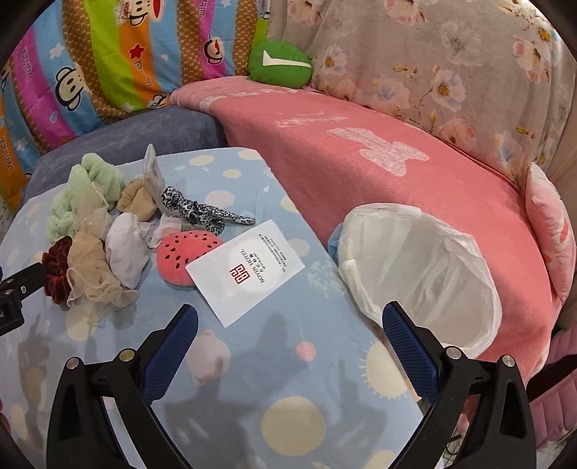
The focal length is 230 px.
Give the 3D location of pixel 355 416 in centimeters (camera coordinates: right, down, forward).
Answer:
(5.6, 15.1, 13.8)

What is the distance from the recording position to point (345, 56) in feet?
2.681

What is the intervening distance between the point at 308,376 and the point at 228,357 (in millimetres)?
70

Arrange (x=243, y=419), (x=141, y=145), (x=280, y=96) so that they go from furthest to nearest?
(x=280, y=96), (x=141, y=145), (x=243, y=419)

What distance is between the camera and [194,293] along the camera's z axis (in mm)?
207

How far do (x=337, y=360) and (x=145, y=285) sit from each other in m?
0.205

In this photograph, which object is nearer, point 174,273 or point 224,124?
point 174,273

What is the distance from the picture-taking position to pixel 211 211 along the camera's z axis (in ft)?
0.878

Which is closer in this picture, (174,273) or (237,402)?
(237,402)

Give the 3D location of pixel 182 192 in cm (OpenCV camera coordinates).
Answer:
(-16.6, -6.7, 32.4)

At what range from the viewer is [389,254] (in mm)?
378

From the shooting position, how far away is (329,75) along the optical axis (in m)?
0.942

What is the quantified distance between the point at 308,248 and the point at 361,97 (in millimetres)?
999

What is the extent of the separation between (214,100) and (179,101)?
0.266 metres

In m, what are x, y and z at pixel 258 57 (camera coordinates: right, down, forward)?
(-0.160, -0.938, 0.924)

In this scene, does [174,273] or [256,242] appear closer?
[174,273]

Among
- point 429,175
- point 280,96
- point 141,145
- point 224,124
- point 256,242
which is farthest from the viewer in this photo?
point 280,96

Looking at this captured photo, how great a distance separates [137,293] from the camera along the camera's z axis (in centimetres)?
19.0

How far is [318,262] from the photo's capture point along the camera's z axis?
260 millimetres

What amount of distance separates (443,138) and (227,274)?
3.283ft

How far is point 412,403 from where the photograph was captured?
0.145 m

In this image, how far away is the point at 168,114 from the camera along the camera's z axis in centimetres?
70.4

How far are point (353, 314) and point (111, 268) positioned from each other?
247mm
